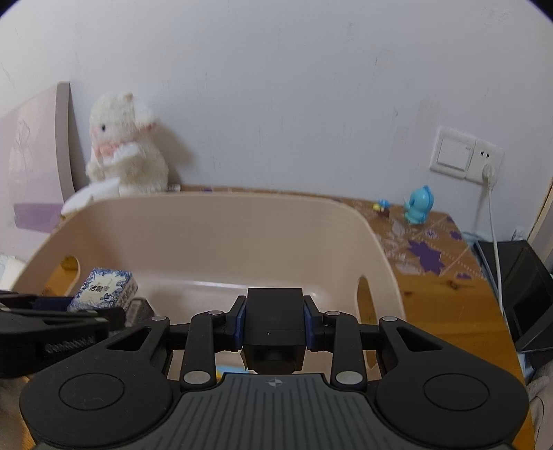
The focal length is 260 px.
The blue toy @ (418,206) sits 40.9 cm from the camera.
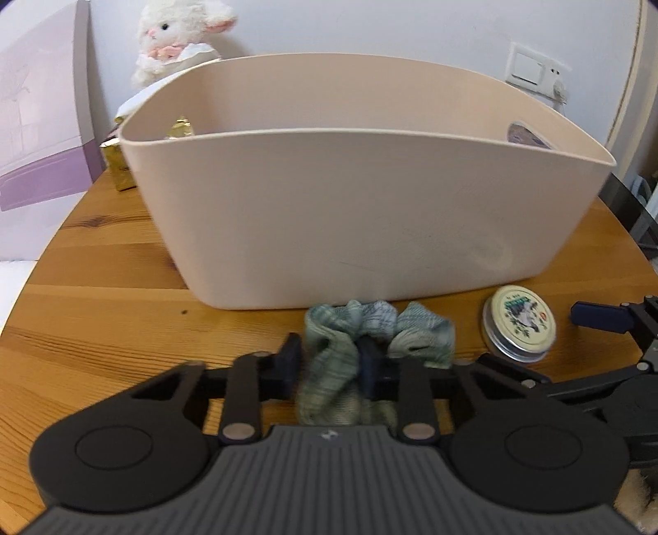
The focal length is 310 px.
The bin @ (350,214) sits 12.3 cm from the camera.
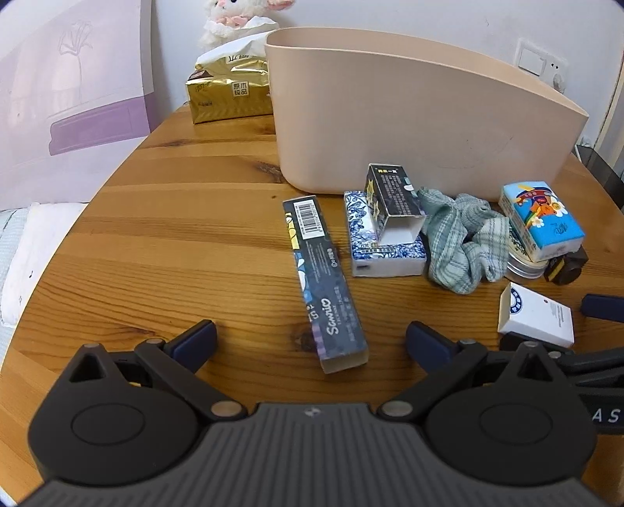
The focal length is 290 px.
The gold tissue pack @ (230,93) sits 32.0 cm from the camera.
